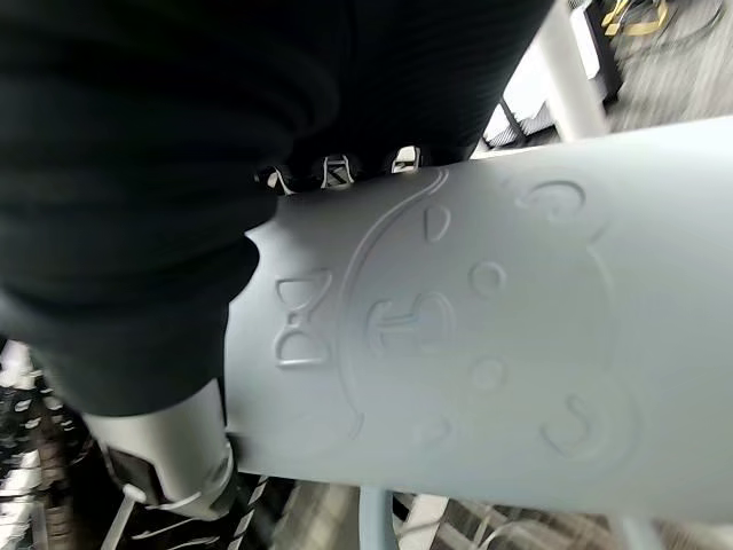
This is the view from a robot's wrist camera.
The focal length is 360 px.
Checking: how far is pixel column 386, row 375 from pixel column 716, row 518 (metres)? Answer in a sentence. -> That's roughly 0.072 m.
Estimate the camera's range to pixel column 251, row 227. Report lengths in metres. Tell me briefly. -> About 0.064 m.
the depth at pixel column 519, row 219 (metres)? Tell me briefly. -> 0.080 m from the camera.
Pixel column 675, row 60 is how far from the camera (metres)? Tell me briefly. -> Estimated at 0.622 m.
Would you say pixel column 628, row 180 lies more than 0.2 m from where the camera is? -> no
